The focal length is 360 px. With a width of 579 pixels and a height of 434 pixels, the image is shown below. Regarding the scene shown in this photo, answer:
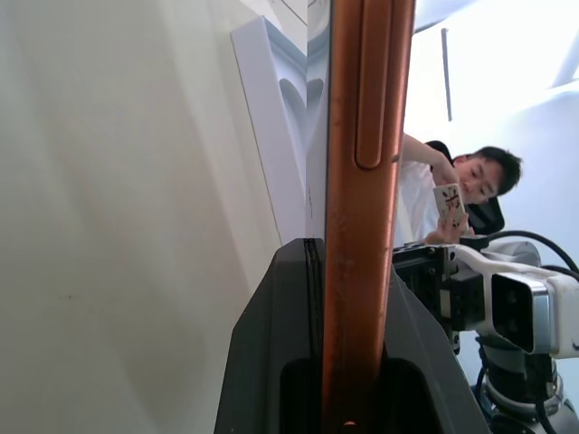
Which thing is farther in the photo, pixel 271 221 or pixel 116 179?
pixel 271 221

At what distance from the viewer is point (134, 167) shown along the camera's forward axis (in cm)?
13.9

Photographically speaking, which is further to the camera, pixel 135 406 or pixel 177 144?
pixel 177 144

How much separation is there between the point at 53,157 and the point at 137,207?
0.032m

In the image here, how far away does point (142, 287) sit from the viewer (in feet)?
0.417

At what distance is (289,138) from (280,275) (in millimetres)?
178

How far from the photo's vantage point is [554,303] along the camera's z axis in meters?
0.195

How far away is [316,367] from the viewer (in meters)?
0.059

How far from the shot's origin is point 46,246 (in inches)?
4.01

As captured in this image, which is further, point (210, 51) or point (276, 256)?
point (210, 51)

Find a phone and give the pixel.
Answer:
(450, 203)

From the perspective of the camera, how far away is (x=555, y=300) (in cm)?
19.5

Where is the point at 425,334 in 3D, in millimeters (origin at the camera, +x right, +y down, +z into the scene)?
(25, 21, 66)

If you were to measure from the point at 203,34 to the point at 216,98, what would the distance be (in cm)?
4.1

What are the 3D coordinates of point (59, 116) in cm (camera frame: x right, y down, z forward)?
(-7.6, -3.4, 11.6)

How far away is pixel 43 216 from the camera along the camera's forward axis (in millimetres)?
103

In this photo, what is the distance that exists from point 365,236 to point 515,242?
0.938 ft

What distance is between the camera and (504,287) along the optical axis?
216 millimetres
